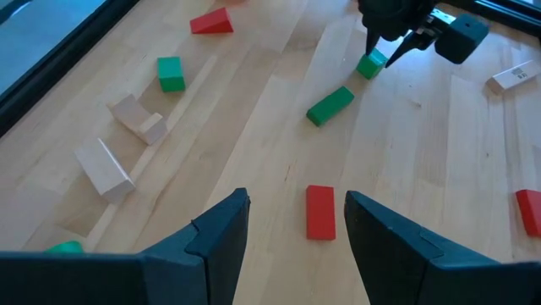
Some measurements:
<question>If someone at the camera is told to take the rightmost of the two, which do they pick, the long green block located at x=324, y=110 or the green cube located at x=170, y=67?
Options: the green cube | the long green block</question>
<answer>the long green block</answer>
<question>In a pixel editor, which arrow, left or right, would you hold to drag a marker placed on the green cube located at x=170, y=67 over to the long green block located at x=324, y=110?
Options: left | right</question>
<answer>right</answer>
<question>A scan reads the image's pixels row by row starting from the bottom. Which does it reach first, the green cube located at x=170, y=67 or the red block located at x=319, y=194?
Options: the green cube | the red block</question>
<answer>the red block</answer>
